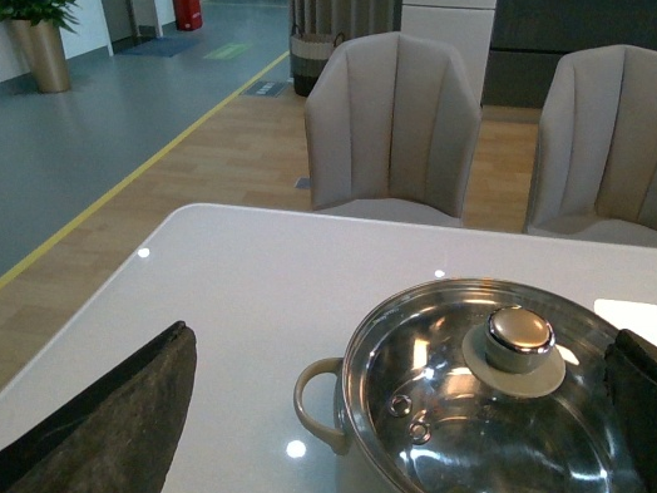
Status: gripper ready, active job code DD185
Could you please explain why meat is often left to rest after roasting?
Resting lets the juices settle back through the meat, so less is lost when it is carved.
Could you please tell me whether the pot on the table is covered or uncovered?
Covered with a lid
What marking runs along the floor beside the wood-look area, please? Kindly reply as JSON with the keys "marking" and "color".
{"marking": "line", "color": "yellow"}
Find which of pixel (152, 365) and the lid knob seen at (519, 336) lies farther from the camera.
the lid knob seen at (519, 336)
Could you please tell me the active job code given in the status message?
DD185
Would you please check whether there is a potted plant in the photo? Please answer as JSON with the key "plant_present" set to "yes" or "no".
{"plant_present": "yes"}
